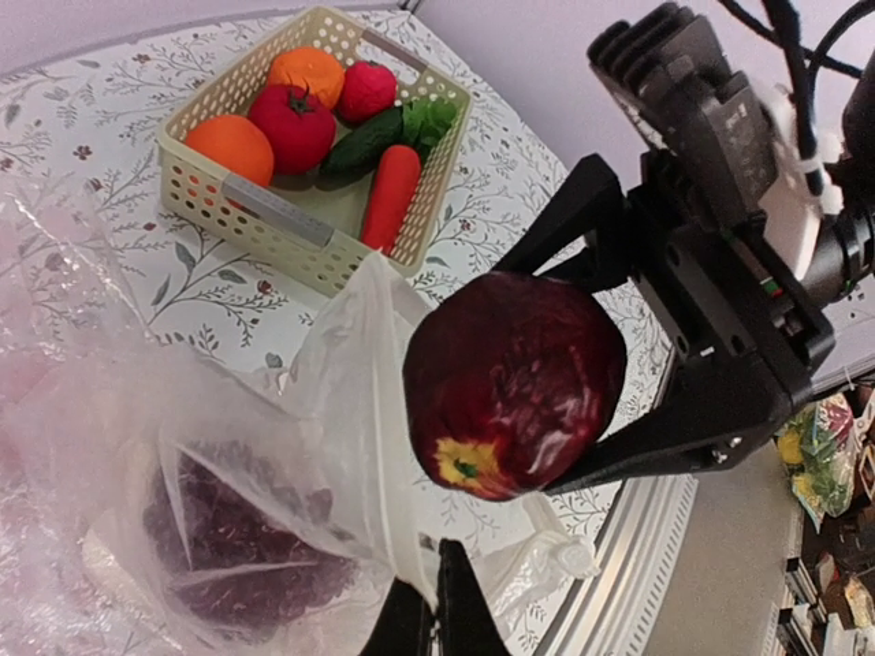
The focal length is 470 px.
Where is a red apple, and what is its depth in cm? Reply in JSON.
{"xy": [514, 368], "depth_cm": 12.2}
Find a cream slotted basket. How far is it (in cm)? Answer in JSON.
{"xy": [295, 226], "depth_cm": 28.6}
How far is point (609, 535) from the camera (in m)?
0.416
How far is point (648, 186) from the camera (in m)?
0.164
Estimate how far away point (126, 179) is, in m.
0.310
